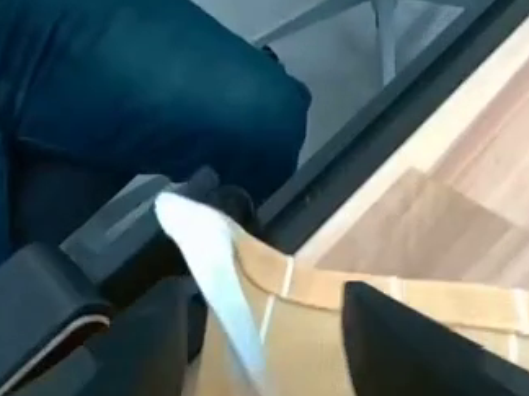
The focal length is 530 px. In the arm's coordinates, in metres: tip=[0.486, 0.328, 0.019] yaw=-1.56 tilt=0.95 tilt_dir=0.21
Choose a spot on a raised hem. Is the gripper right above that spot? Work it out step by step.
Raised hem: pixel (222, 299)
Going straight down, the gripper lands at: (290, 342)
Gap right in the image ≈ -0.012 m
Gap up in the image ≈ 0.004 m
Image right, in the arm's axes = (cos(yaw), sin(yaw)) = (cos(-1.56), sin(-1.56)) = (0.011, -1.000)
Image up, in the arm's axes = (-sin(yaw), cos(yaw)) = (1.000, 0.011)
Move = gap right · image right + gap up · image up = -0.012 · (0.011, -1.000) + 0.004 · (1.000, 0.011) = (0.004, 0.012) m
Target = tip + move = (0.486, 0.328) + (0.004, 0.012) = (0.490, 0.340) m
Length of the move = √(0.004² + 0.012²) = 0.013 m
Lined up (within 0.02 m)? 0.013 < 0.02, so yes
